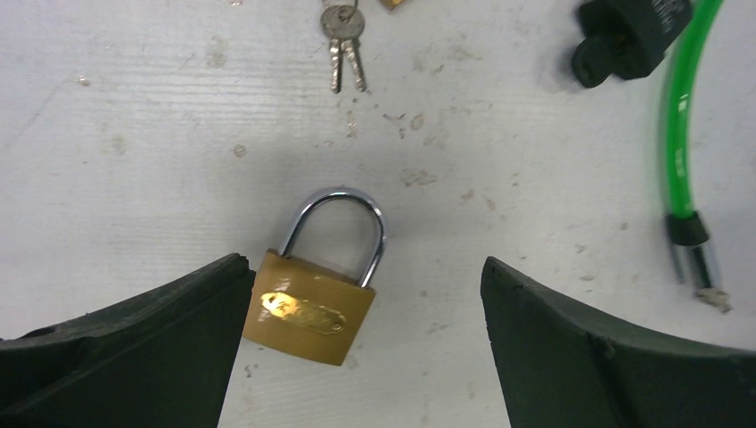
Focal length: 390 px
**Suppose someone at the camera is told the brass padlock seen at (x=310, y=303) is leftward of the small black padlock seen at (x=631, y=27). Were they told the truth? Answer in JSON.**
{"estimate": "yes"}

**If the wrist camera were remounted upside down, on which side of the gripper would the small black padlock seen at (x=631, y=27) show up in its photos, right or left? Answer in JSON.**
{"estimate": "left"}

